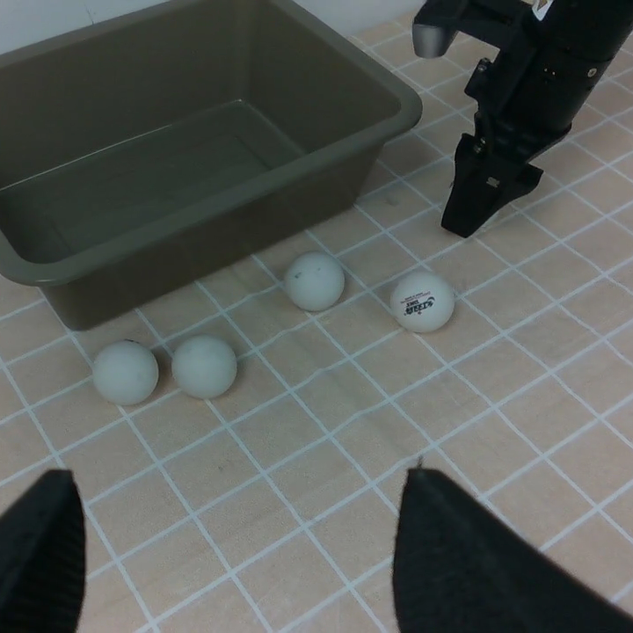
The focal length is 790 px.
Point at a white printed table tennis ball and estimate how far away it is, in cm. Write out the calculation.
Location: (205, 363)
Edges: (181, 343), (227, 389)
Span in the image = sqrt((227 - 181)^2 + (389 - 343)^2) = 65 px
Actual span ≈ 3.8 cm
Depth = focal length * actual span / span in the image = 790 * 3.8 / 65 = 46.2 cm
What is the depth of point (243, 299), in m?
0.547
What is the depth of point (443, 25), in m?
0.484
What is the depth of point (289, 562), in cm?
42.5
